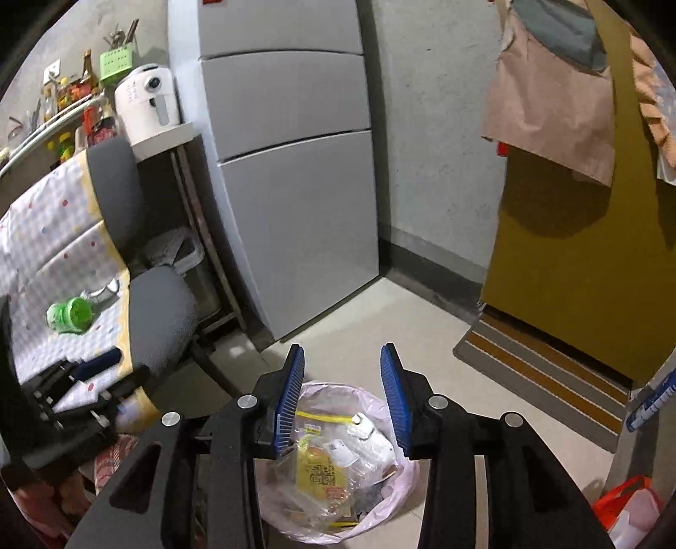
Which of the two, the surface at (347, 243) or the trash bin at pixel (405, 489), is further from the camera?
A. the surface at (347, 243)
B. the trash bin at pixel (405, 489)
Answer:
A
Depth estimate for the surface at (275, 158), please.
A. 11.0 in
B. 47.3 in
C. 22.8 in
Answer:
C
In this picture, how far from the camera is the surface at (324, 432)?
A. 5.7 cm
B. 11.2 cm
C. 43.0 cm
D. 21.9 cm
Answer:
C
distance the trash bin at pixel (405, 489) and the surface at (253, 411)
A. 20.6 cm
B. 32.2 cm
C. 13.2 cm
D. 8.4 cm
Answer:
B
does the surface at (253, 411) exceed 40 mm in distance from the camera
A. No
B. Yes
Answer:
B
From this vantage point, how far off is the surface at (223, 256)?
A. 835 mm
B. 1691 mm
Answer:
A
